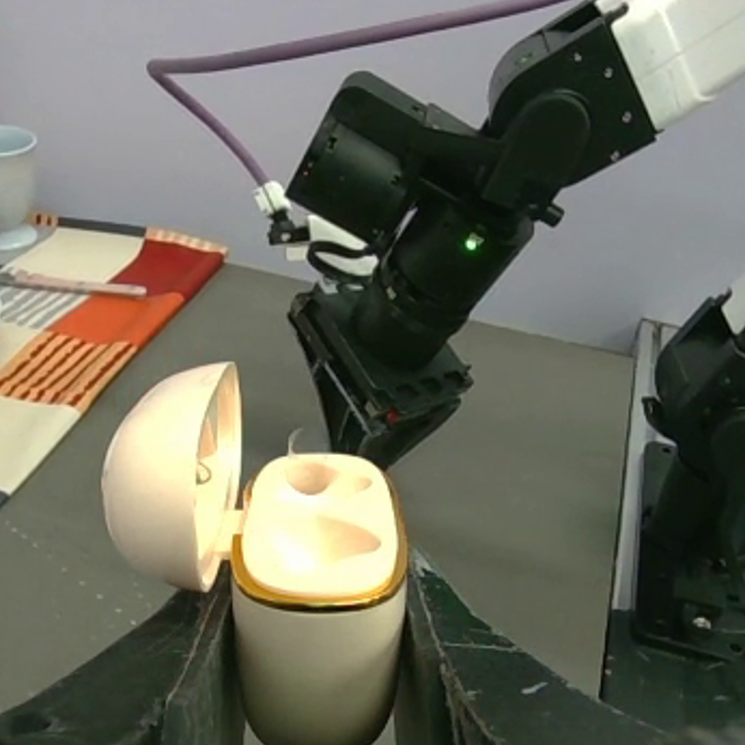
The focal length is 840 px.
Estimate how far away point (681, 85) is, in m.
0.36
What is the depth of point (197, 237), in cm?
87.5
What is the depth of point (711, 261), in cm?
73.2
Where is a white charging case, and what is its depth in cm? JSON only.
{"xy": [315, 547], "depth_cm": 11.1}
